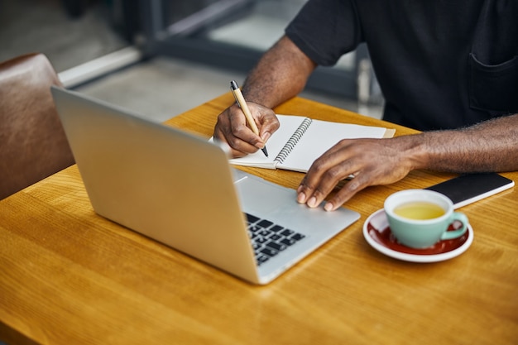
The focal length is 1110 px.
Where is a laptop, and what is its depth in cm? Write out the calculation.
Position in the image: (190, 193)
Endpoints: (51, 91), (309, 252)
Size in pixels = √((309 - 51)² + (252 - 91)²) = 304 px
Physical size ≈ 39.1 cm
Depth = focal length × physical size / size in pixels = 1110 × 39.1 / 304 = 142.8 cm
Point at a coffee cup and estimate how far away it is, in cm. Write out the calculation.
Position in the image: (422, 218)
Endpoints: (385, 210), (467, 227)
Size in pixels = √((467 - 385)² + (227 - 210)²) = 84 px
Physical size ≈ 10.8 cm
Depth = focal length × physical size / size in pixels = 1110 × 10.8 / 84 = 142.7 cm
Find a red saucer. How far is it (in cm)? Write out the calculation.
Position in the image: (407, 253)
Endpoints: (363, 233), (463, 251)
Size in pixels = √((463 - 363)² + (251 - 233)²) = 102 px
Physical size ≈ 13.2 cm
Depth = focal length × physical size / size in pixels = 1110 × 13.2 / 102 = 143.6 cm
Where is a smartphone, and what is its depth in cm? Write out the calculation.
Position in the image: (472, 187)
Endpoints: (426, 189), (514, 182)
Size in pixels = √((514 - 426)² + (189 - 182)²) = 88 px
Physical size ≈ 12.7 cm
Depth = focal length × physical size / size in pixels = 1110 × 12.7 / 88 = 160.2 cm
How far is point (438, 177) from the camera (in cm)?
164.7
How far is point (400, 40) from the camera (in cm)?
202.1
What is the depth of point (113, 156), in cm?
143.6
